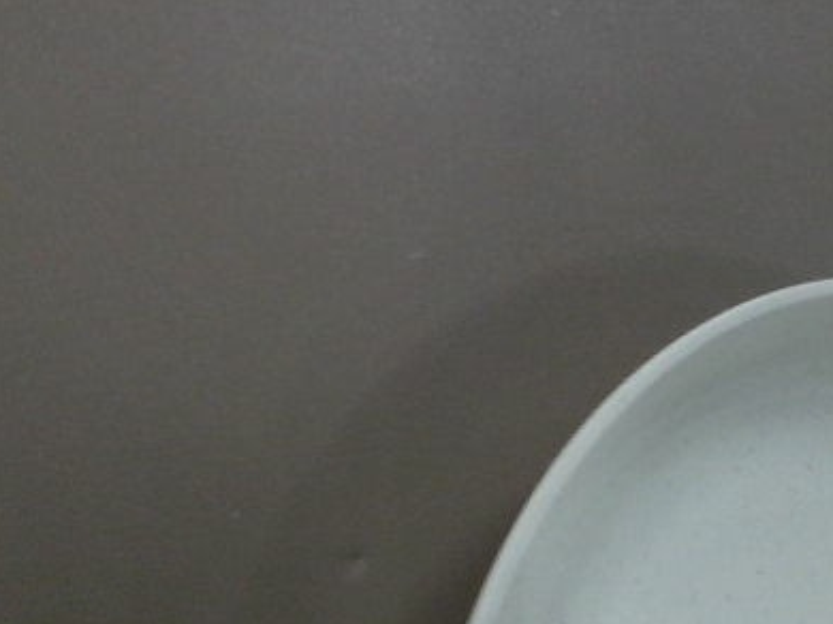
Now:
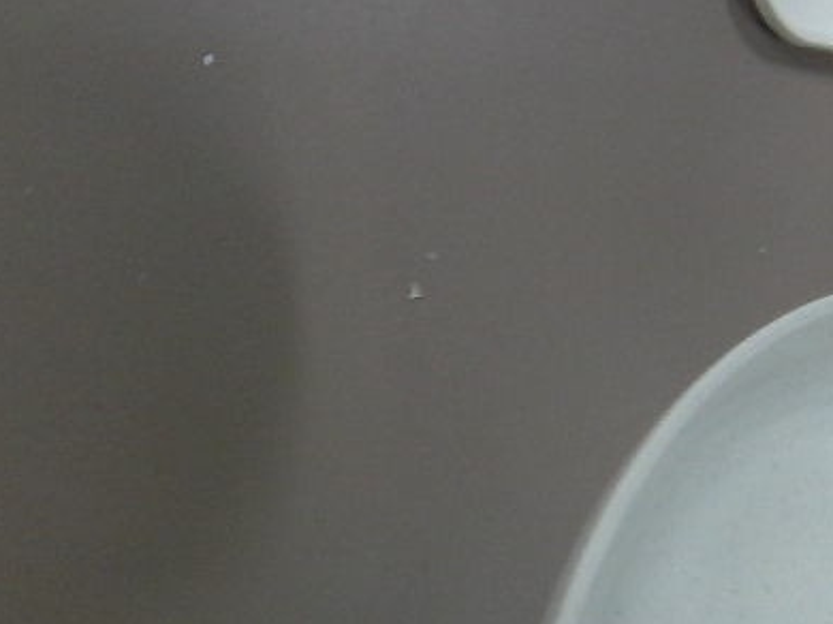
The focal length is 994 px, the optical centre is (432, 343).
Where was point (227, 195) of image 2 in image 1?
out of view
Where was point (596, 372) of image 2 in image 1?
out of view
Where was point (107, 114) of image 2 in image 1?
out of view
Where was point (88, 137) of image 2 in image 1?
out of view
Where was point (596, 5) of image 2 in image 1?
out of view
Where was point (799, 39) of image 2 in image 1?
out of view
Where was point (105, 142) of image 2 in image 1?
out of view
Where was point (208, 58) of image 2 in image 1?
out of view
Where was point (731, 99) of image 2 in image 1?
out of view
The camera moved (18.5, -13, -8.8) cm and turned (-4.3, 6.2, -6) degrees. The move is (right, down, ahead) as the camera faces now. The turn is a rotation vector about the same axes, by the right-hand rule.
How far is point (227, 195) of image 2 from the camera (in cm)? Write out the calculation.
Same point in image 1: out of view, so can't triangulate
Depth ≈ 34.2 cm
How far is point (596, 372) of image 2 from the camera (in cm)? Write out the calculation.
Same point in image 1: out of view, so can't triangulate
Depth ≈ 41.2 cm
